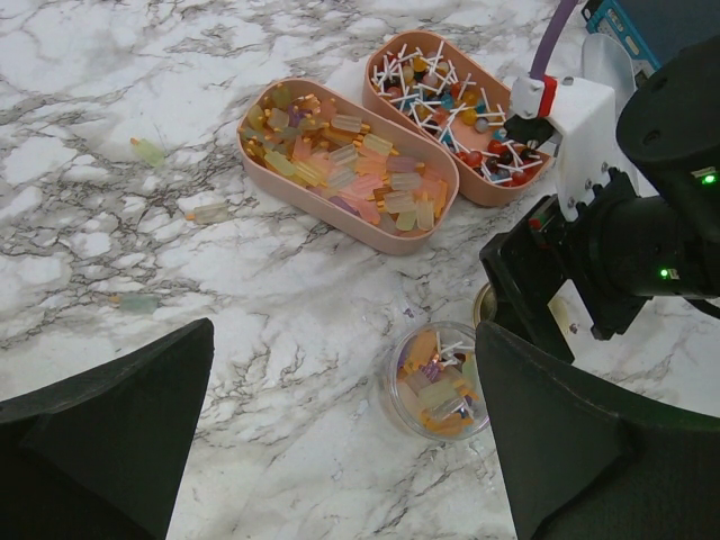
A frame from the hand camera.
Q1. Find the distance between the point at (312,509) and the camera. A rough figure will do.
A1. 32 centimetres.

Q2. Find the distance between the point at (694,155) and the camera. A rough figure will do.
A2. 15 centimetres.

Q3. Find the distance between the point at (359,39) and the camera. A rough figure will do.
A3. 47 centimetres.

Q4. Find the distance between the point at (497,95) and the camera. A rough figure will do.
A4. 43 centimetres.

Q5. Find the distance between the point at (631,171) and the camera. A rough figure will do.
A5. 27 centimetres.

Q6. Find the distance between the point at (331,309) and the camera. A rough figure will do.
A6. 37 centimetres.

